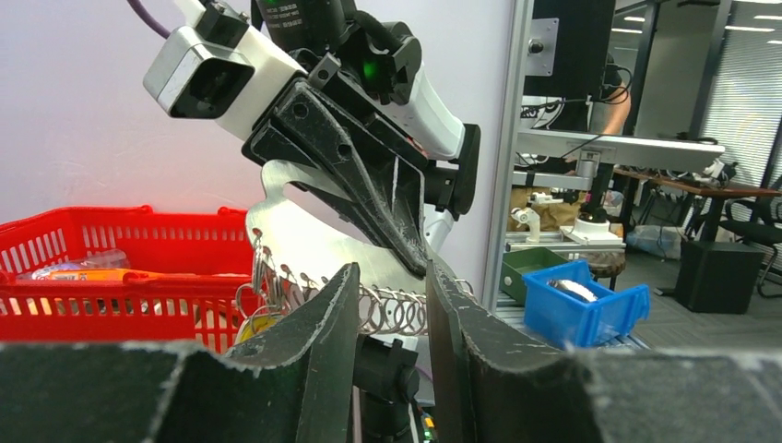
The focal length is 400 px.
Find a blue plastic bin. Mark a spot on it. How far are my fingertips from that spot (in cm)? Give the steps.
Where the fingertips would meet: at (392, 272), depth ≈ 14.9 cm
Blue plastic bin: at (574, 322), depth ≈ 74.3 cm
Ahead = object depth - fingertip depth = 74.3 - 14.9 = 59.4 cm
Right of the fingertips ≈ 33.2 cm
Down from the fingertips ≈ 16.9 cm
Total distance = √(ahead² + right² + down²) = √(59.4² + 33.2² + 16.9²) = 70.1 cm
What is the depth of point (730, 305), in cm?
272.9
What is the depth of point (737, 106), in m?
3.826
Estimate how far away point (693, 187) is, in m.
2.999
